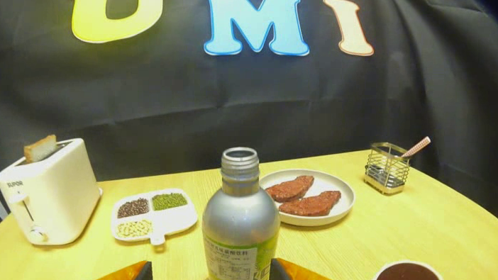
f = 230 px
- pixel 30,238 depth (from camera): 206 mm
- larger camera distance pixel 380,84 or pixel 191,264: Pixel 380,84
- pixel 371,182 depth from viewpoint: 468 mm
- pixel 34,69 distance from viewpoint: 415 mm
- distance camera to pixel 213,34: 581 mm
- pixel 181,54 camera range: 564 mm
